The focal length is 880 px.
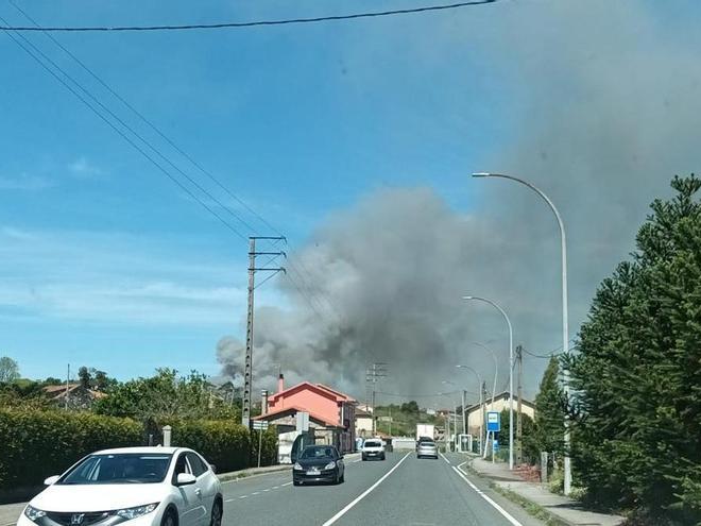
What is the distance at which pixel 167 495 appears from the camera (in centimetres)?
1129

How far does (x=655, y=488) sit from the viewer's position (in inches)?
599

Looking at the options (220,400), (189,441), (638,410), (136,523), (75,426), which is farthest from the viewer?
(220,400)

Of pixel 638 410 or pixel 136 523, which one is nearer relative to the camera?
pixel 136 523

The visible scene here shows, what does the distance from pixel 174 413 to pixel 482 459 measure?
31.9m

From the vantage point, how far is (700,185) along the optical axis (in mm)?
16999

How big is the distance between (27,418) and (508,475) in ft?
92.2

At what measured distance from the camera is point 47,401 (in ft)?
151

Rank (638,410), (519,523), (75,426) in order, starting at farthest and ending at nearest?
(75,426), (519,523), (638,410)

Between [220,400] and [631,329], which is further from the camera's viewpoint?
[220,400]

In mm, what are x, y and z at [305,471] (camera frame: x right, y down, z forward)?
(-1613, 7440, 31591)

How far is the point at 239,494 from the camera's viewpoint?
27.3 meters

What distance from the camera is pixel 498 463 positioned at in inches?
2549

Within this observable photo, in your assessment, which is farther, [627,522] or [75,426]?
[75,426]

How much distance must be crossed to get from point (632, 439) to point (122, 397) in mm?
54065

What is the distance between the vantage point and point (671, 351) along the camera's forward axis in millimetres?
13379

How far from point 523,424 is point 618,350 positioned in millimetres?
44804

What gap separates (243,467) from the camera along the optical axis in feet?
158

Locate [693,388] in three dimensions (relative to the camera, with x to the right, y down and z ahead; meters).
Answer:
(4.79, 1.75, 12.33)

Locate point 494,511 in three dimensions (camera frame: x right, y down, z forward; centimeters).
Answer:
(353, 610, 2165)

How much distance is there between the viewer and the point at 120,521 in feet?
34.4

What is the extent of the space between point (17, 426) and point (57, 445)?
2.22m

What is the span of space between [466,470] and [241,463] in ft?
46.5
